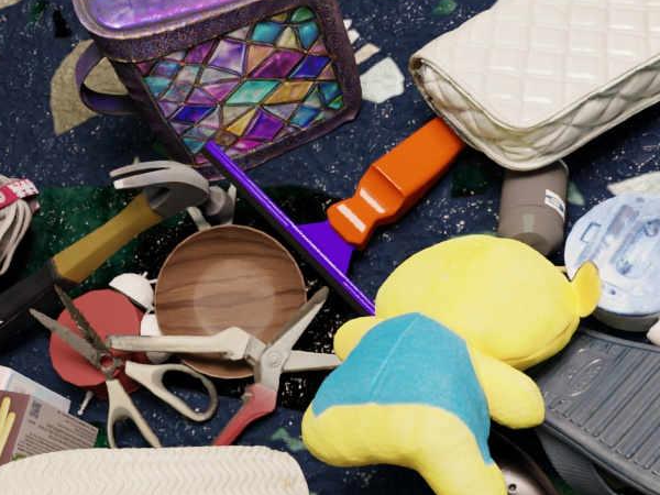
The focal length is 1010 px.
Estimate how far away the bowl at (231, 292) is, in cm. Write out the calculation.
Edge pixels: (275, 238), (184, 361)
Physical size across the view ≈ 12.1 cm
Apparent size = √((275 − 184)² + (361 − 238)²) = 153 px
Distance = focal length × physical size / apparent size = 1010 × 12.1 / 153 = 79.9 cm
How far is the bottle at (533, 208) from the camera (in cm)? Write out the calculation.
Edge pixels: (549, 165), (548, 255)
Physical size across the view ≈ 6.5 cm
Apparent size = √((549 − 548)² + (255 − 165)²) = 90 px
Distance = focal length × physical size / apparent size = 1010 × 6.5 / 90 = 72.9 cm
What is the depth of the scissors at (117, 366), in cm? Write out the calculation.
Edge pixels: (30, 309), (209, 419)
Physical size across the view ≈ 16.5 cm
Apparent size = √((209 − 30)² + (419 − 309)²) = 210 px
Distance = focal length × physical size / apparent size = 1010 × 16.5 / 210 = 79.4 cm
